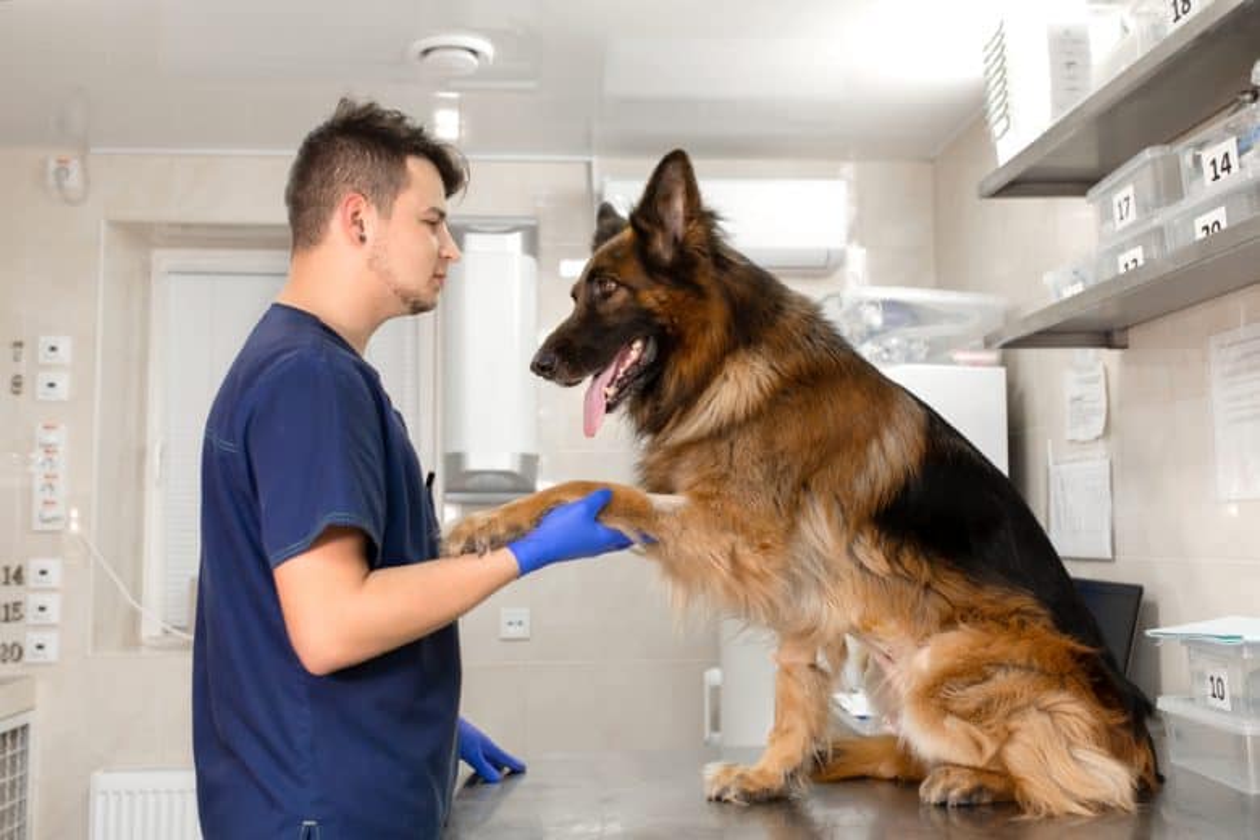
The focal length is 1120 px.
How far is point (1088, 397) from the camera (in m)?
3.023
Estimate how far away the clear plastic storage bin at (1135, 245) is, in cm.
221.7
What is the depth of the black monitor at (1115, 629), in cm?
267.0
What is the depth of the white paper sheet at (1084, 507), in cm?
305.1
